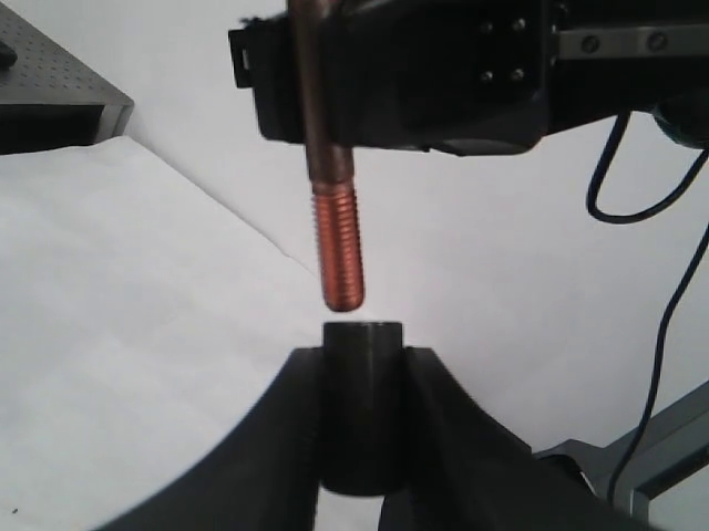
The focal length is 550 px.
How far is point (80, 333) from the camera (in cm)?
50.9
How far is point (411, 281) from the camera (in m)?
0.812
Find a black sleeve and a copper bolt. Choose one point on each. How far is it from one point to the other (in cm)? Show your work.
Black sleeve: at (362, 444), depth ≈ 10.5 cm
Copper bolt: at (335, 237), depth ≈ 11.0 cm
Offset across the image ≈ 4.0 cm
Depth offset = 11.0 - 10.5 = 0.5 cm
Distance = √(offset across the image² + depth offset²) = √(4.0² + 0.5²) = 4.0 cm
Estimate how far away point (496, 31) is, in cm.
11.4
